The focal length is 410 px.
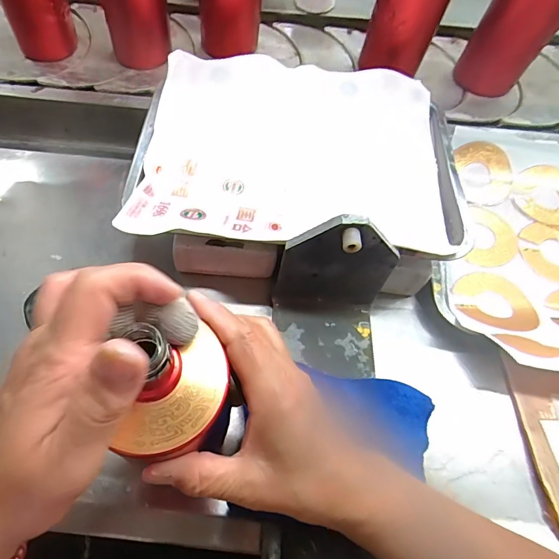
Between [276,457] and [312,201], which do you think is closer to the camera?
[276,457]

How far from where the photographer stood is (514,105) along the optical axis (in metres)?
0.630

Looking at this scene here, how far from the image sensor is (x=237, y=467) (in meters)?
0.206

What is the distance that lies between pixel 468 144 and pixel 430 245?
0.699ft

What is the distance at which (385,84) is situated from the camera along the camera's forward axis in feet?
1.832

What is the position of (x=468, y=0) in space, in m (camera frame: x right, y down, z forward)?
(0.290, -0.439, 0.727)

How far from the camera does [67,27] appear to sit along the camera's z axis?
0.548m

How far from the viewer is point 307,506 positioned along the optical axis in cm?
20.6

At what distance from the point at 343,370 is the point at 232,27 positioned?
0.475 m

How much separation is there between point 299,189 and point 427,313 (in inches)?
7.57

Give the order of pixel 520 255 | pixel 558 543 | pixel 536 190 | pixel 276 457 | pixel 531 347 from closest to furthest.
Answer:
1. pixel 276 457
2. pixel 558 543
3. pixel 531 347
4. pixel 520 255
5. pixel 536 190

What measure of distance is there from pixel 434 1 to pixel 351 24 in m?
0.178

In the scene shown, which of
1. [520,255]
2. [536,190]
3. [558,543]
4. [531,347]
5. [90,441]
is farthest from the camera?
[536,190]

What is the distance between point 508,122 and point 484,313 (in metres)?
0.301

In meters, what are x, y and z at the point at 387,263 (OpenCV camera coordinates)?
(0.093, -0.012, 0.384)

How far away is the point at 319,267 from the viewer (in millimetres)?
386

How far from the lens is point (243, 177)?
0.462m

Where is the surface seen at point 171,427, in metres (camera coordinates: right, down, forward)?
(-0.054, 0.072, 0.188)

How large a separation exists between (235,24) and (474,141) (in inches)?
13.78

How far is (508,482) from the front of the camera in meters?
0.375

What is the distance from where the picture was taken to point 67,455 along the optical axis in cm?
14.3

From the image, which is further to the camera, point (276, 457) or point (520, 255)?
point (520, 255)
